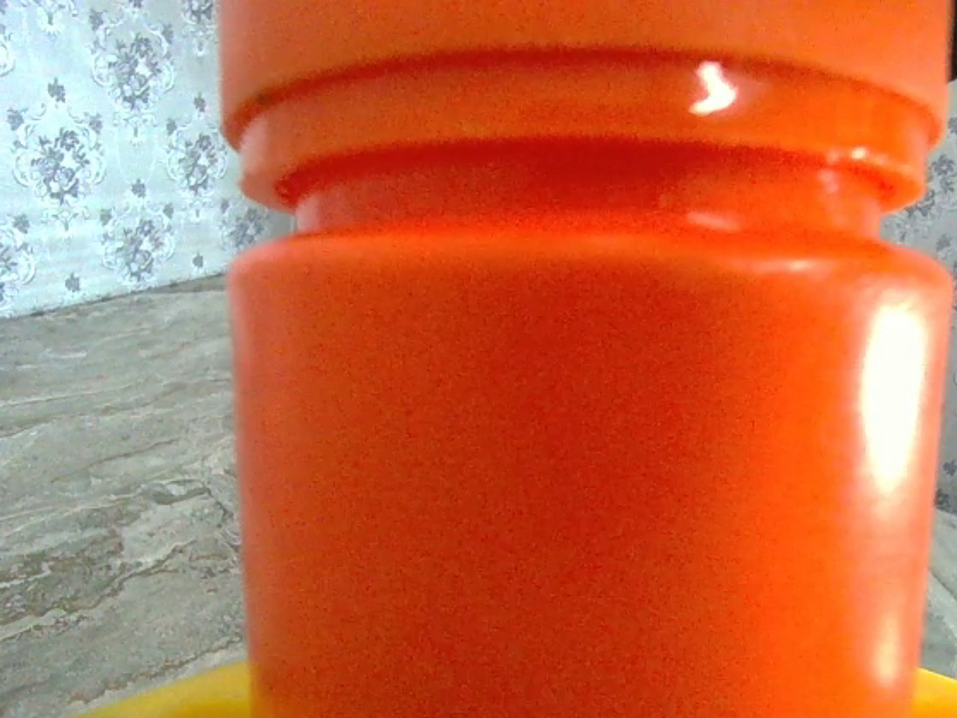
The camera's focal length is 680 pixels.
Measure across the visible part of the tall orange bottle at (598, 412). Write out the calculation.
Actual size ≈ 5.4 cm
Endpoints: (237, 412), (938, 412)
Apparent size = 938 - 237 = 701 px
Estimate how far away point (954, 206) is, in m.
0.525
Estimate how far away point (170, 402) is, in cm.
40.8
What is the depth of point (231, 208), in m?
0.606
